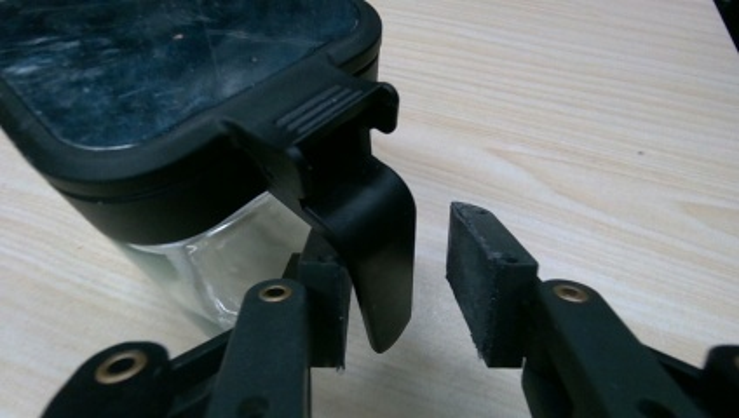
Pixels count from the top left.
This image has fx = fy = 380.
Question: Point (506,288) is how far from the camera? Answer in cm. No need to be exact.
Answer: 7

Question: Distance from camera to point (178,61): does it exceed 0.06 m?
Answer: yes

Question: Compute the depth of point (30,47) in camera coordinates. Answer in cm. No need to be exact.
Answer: 7

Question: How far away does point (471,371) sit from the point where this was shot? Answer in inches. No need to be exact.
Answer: 5

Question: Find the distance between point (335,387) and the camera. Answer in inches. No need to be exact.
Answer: 5

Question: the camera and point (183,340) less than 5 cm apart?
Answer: no

